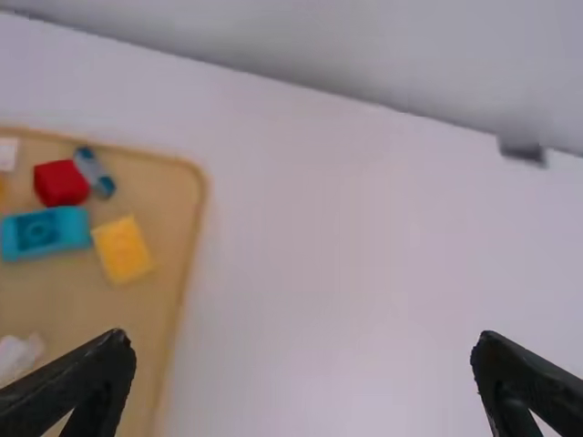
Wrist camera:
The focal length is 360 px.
Query: which direction does the yellow block @ (123, 248) need to go to line up with the gripper, right or left as seen in the picture?
Result: Right.
Query: On which side of the gripper's jaws does the blue block @ (45, 232) appear in the photo, left or right?
Result: Left.
